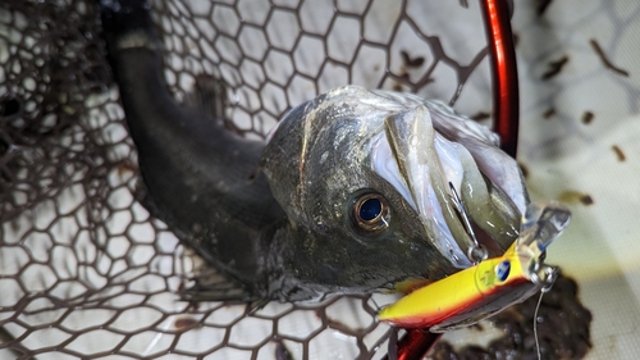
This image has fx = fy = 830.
Can you tell how far the fishing lure is from the camera? Answer in mm. A rough figure will do. Use a full sentence.
Answer:
From the viewpoint of this photo, the fishing lure is 333 mm away.
Can I get the width of the fishing lure? Answer in mm. A rough figure will do. Use a full sentence.
Answer:
In reality, the fishing lure is 20 mm wide.
